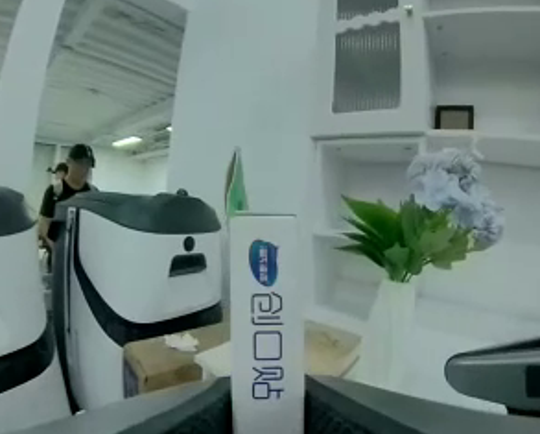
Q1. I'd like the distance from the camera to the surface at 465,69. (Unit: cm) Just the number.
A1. 73.4

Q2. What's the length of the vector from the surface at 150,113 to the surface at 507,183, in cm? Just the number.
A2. 420.3

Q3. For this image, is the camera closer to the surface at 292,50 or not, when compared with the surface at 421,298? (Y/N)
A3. N

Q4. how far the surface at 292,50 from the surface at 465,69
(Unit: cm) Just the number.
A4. 70.5

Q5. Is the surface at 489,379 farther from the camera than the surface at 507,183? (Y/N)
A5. N

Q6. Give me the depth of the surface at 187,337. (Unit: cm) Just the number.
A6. 68.2

